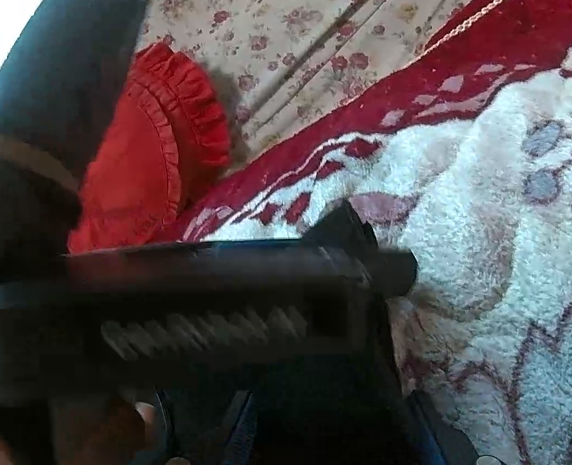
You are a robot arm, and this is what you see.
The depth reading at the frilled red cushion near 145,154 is 42.2 cm.
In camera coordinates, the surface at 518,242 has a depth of 10.8 cm.
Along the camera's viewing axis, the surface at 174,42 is 48.1 cm out.
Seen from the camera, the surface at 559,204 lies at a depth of 10.1 cm.
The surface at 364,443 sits 9.5 cm from the camera.
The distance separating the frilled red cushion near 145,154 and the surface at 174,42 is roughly 22.2 cm.
